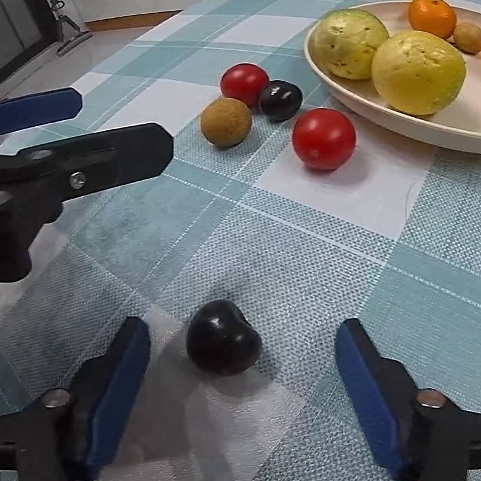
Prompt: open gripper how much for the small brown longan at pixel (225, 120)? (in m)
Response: approximately 0.027 meters

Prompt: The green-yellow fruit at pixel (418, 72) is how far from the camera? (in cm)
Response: approximately 15.2 centimeters

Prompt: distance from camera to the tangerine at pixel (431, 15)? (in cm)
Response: approximately 21.5 centimeters

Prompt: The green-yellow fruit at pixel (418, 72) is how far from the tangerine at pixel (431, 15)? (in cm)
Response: approximately 12.3 centimeters

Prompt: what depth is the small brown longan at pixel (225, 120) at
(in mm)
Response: approximately 189 millimeters

